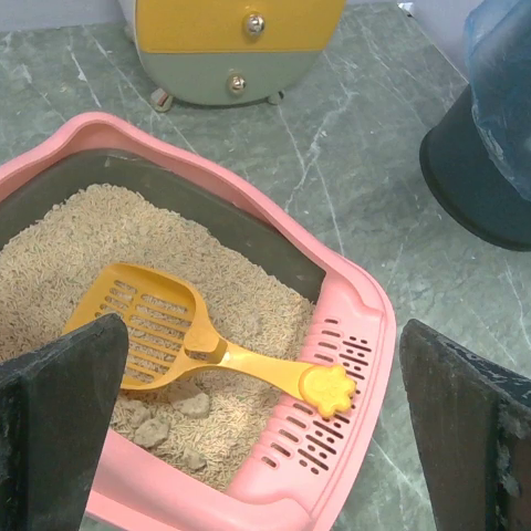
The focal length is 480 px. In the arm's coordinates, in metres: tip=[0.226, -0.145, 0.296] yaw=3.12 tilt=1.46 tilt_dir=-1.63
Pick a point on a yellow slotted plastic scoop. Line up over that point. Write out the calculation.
Yellow slotted plastic scoop: pixel (169, 321)
Going straight down, the gripper lands at: (165, 472)
Gap right in the image: about -0.015 m
Gap up in the image: about 0.122 m
Image right, in the arm's axes = (cos(yaw), sin(yaw)) = (cos(3.12), sin(3.12)) = (-1.000, 0.022)
Image up, in the arm's axes = (-sin(yaw), cos(yaw)) = (-0.022, -1.000)
Move = gap right * image right + gap up * image up = -0.015 * (-1.000, 0.022) + 0.122 * (-0.022, -1.000) = (0.012, -0.122) m
New position = tip + move = (0.226, -0.145) + (0.012, -0.122) = (0.238, -0.267) m
Length of the move = sqrt(0.012^2 + (-0.122)^2) = 0.123 m
Lined up to begin with (within 0.02 m)? 0.123 >= 0.02, so no
